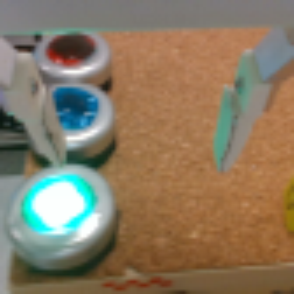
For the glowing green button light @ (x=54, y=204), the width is 1.6 in.
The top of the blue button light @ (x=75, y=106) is 1.8 in above the work surface.
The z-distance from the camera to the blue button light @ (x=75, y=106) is 10.9 in.
